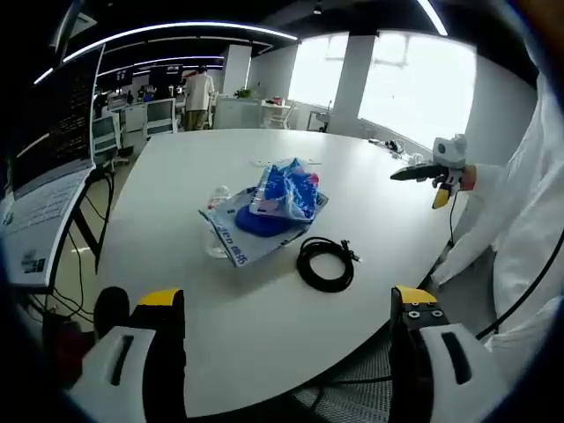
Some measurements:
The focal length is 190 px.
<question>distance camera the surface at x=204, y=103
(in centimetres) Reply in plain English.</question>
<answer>The camera is separated from the surface at x=204, y=103 by 218.6 centimetres.</answer>
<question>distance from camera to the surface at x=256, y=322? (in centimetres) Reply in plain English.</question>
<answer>The estimated depth of the surface at x=256, y=322 from the camera is 21.3 centimetres.</answer>
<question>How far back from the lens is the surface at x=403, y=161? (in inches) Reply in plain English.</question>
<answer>From where the picture was taken, the surface at x=403, y=161 is about 49.7 inches away.</answer>
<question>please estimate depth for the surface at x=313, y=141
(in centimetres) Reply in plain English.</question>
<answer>The surface at x=313, y=141 sits 107.6 centimetres from the camera.</answer>
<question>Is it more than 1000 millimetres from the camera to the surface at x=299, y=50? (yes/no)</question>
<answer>yes</answer>
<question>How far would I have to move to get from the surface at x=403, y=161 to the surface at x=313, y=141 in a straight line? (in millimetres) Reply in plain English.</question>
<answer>As the crow flies, the surface at x=403, y=161 to the surface at x=313, y=141 is 803 millimetres.</answer>
